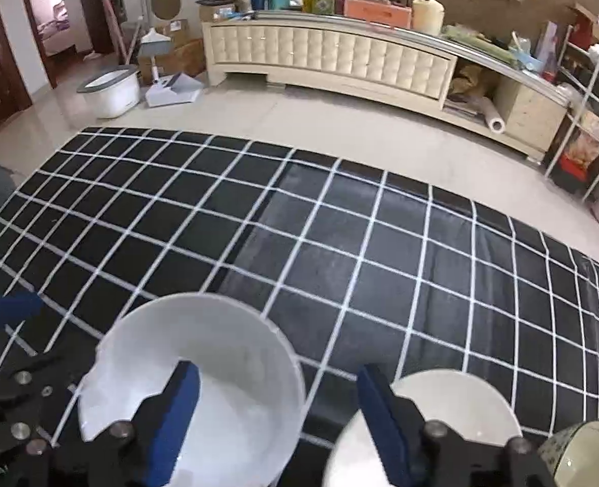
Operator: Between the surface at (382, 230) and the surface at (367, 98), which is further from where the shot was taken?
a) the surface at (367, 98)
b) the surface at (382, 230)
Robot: a
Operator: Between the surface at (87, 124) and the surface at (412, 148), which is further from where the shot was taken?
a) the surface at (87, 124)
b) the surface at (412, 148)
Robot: a
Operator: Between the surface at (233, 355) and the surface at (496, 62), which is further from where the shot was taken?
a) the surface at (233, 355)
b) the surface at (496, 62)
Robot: b
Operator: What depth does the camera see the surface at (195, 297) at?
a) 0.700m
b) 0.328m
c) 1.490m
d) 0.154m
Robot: d
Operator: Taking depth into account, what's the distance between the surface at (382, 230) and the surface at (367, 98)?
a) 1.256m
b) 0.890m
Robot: a
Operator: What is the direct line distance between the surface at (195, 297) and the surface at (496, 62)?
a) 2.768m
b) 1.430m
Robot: b
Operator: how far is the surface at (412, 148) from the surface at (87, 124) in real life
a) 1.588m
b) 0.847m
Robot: a
